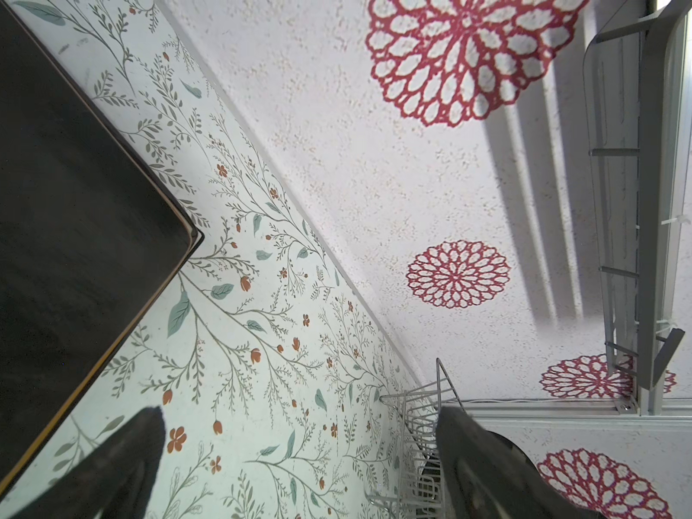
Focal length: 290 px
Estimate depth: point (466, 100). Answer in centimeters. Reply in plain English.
38.6 centimetres, roughly.
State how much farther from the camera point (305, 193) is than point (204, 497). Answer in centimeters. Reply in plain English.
by 27.4 centimetres
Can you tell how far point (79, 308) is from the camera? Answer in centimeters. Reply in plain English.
13.6 centimetres or so.
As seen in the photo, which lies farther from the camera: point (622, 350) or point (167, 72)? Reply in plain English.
The farther one is point (622, 350).
